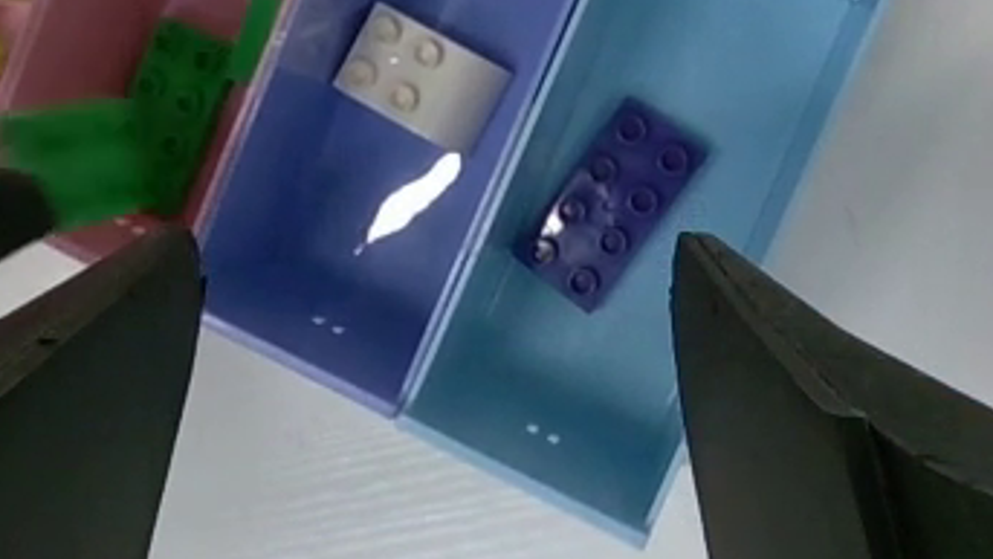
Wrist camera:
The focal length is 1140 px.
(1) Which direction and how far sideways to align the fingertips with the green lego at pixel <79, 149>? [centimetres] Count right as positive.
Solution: -9.1
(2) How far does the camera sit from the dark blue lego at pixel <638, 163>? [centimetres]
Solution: 36.3
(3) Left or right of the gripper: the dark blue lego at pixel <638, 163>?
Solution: right
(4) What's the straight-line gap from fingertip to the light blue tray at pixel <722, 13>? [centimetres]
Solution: 24.0
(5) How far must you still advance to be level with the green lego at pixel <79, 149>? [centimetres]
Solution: 8.9
